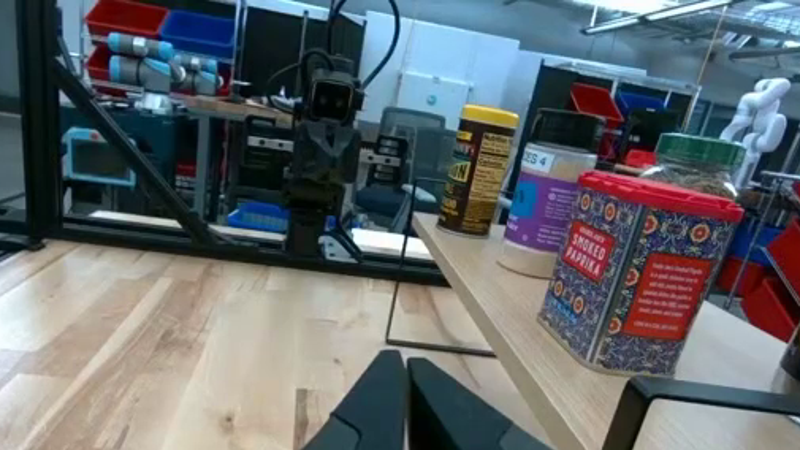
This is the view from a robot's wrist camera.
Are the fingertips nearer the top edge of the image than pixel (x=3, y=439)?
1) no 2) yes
2)
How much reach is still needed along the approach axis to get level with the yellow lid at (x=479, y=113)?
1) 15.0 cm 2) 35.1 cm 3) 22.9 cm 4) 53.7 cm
2)
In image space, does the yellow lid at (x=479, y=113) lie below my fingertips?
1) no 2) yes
1)
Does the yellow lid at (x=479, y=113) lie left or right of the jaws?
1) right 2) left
1)
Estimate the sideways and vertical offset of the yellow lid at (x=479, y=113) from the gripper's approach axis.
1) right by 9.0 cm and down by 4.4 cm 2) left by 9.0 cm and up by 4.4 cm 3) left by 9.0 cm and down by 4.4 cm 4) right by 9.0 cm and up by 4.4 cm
4)
